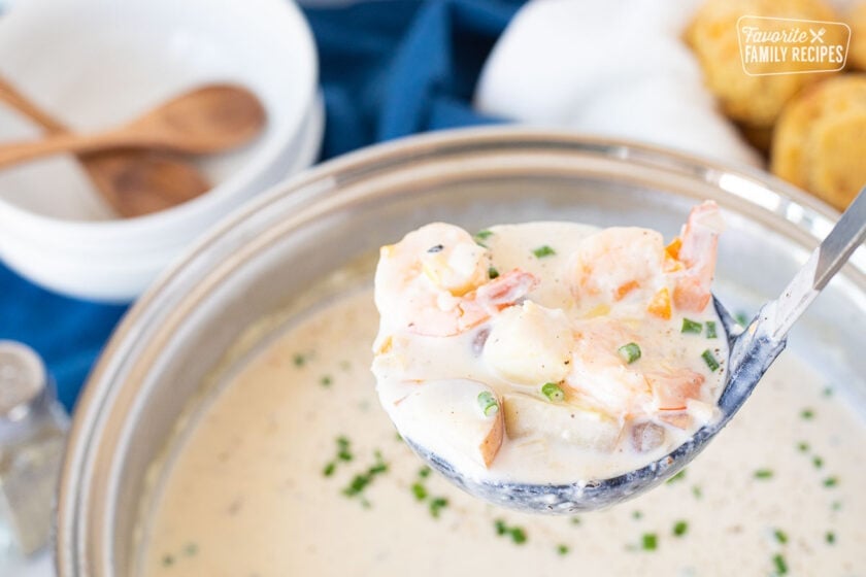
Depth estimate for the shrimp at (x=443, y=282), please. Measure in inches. approximately 16.2 inches
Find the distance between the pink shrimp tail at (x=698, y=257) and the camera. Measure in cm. approximately 41.6 centimeters
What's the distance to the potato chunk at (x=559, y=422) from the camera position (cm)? approximately 39.8 centimeters
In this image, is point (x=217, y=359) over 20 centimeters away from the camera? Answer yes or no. yes
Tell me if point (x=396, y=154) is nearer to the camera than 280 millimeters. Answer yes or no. no
